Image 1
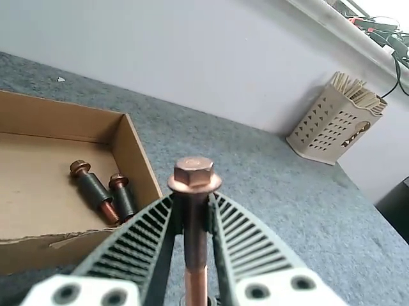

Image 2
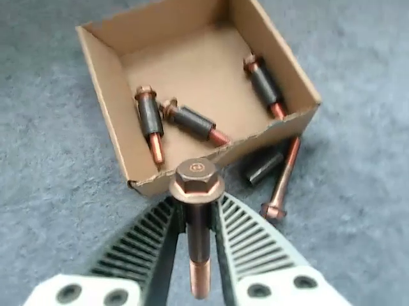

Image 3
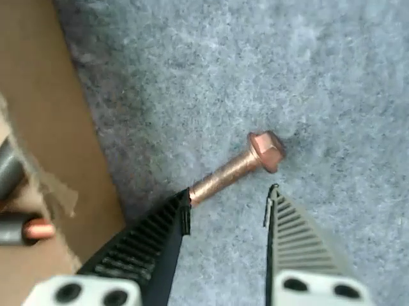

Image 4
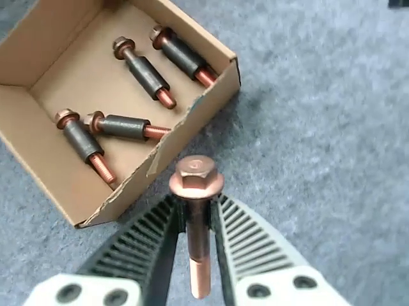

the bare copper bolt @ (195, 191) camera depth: 11.7 centimetres.
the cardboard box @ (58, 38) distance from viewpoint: 25.7 centimetres.
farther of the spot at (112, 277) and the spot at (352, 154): The spot at (352, 154).
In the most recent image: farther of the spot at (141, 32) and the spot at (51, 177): The spot at (141, 32).
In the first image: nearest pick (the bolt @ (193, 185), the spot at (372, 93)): The bolt @ (193, 185).
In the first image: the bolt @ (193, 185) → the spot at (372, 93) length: 63.2 centimetres.
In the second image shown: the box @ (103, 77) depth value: 24.3 centimetres.
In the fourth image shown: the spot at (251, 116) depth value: 22.9 centimetres.
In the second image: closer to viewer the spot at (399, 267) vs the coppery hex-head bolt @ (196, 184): The coppery hex-head bolt @ (196, 184).
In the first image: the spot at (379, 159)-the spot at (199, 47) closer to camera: The spot at (199, 47).
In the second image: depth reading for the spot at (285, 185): 23.7 centimetres.
